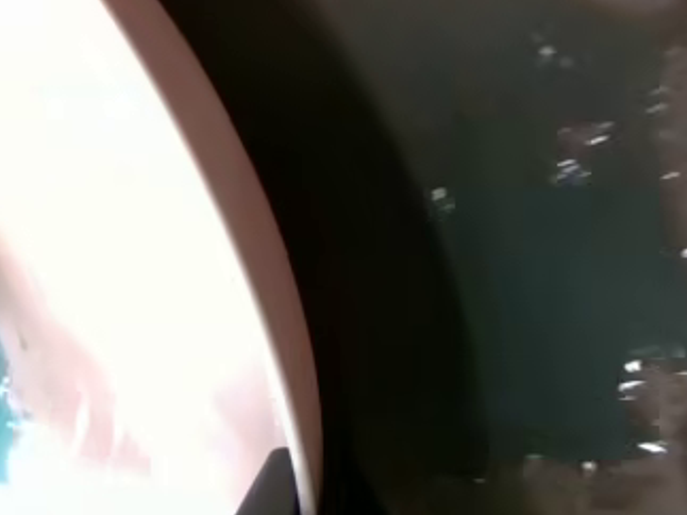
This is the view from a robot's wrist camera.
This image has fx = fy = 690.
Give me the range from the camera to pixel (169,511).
11.0 centimetres
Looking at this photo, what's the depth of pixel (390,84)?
7.5 centimetres
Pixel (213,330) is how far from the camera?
8.9 centimetres
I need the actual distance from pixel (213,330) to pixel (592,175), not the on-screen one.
4.9 centimetres
